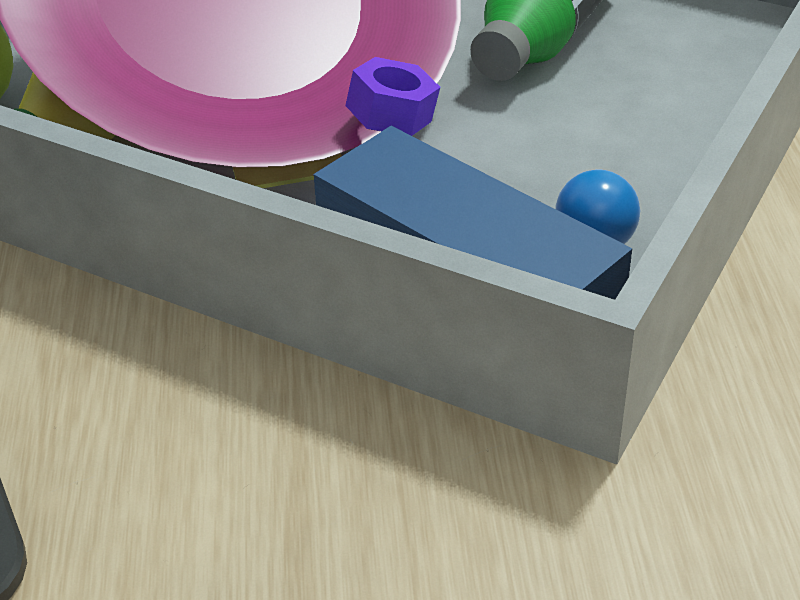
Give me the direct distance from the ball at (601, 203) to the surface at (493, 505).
~6.3 inches

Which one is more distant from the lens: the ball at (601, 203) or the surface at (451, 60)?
the surface at (451, 60)

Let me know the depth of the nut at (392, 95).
~25.7 inches

